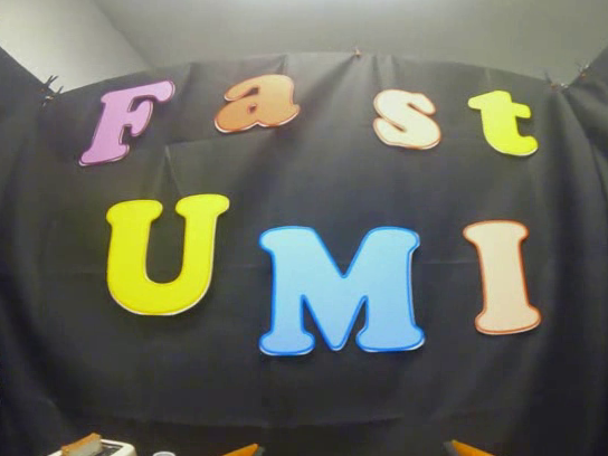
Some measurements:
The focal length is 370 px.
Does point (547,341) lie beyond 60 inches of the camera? No.
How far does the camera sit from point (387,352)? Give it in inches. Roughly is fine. 27 inches.
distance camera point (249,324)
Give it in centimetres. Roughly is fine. 72 centimetres.
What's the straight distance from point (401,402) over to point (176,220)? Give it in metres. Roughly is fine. 0.68 metres.
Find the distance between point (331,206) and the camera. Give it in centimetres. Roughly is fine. 82 centimetres.
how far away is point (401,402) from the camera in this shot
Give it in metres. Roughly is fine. 0.65 metres.
